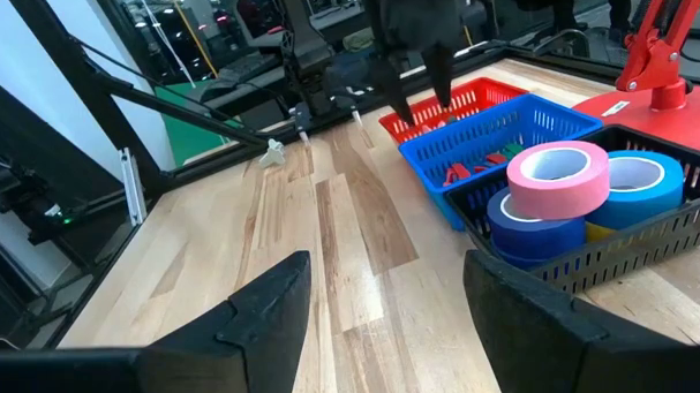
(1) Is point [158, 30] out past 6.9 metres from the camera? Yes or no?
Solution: no
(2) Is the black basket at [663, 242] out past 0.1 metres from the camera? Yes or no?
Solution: yes
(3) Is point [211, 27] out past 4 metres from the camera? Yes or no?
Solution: no
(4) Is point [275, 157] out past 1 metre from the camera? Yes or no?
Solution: no
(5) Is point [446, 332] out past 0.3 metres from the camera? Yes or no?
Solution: no
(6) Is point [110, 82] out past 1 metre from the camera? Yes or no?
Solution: no
